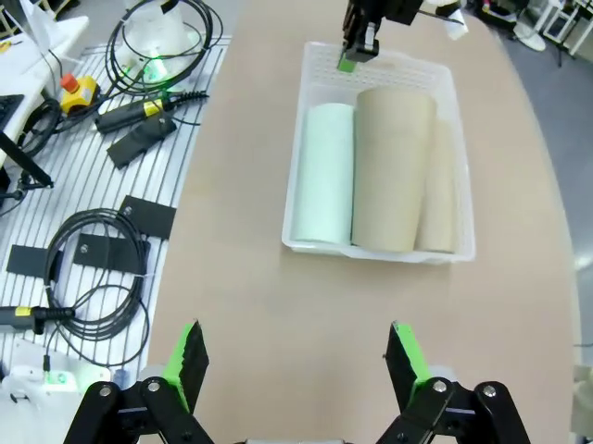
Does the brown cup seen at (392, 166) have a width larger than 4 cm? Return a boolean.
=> True
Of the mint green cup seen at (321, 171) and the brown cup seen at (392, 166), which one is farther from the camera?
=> The mint green cup
